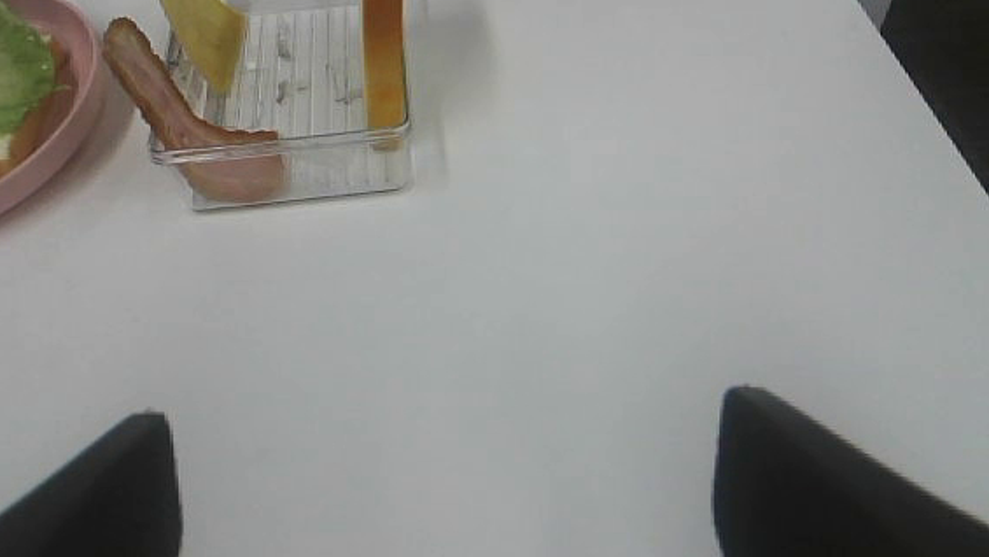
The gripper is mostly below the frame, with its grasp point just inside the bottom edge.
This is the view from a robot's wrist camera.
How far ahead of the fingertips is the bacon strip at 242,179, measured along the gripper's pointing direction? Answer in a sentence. The approach depth from the fingertips to the bacon strip at 242,179 is about 34.1 cm.
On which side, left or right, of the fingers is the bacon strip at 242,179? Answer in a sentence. Measured against the claw, the bacon strip at 242,179 lies left.
